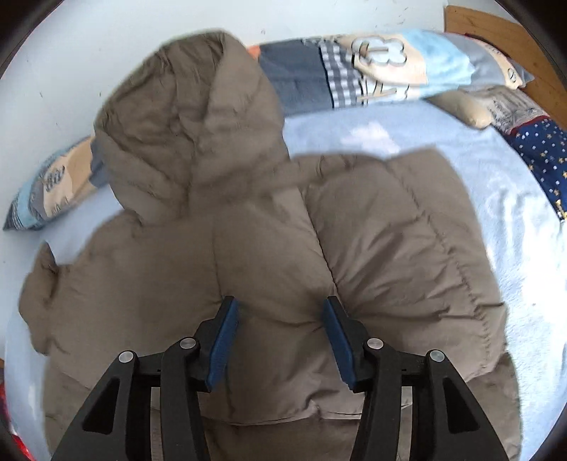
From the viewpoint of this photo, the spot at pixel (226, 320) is 3.7 in away.
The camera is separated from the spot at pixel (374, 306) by 4.2 in.
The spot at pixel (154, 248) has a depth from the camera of 6.8 in.
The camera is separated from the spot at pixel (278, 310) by 4.7 in.
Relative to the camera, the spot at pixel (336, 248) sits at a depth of 5.3 in.
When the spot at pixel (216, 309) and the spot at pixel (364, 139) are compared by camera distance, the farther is the spot at pixel (364, 139).
